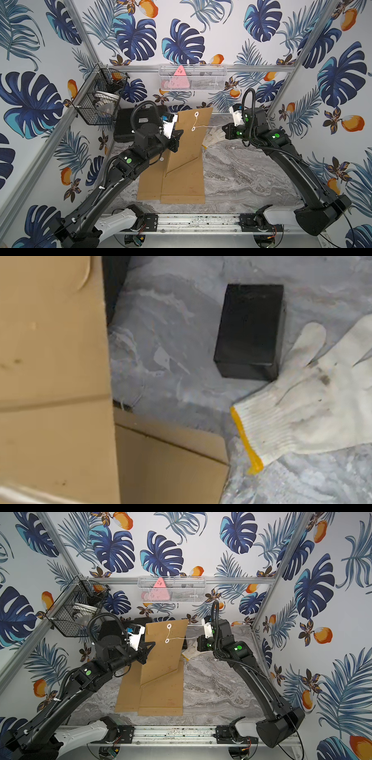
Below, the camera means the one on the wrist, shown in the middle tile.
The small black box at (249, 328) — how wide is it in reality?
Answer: 7.5cm
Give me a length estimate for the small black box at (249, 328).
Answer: 10.9cm
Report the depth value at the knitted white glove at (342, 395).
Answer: 41.3cm
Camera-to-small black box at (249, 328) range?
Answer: 43.7cm
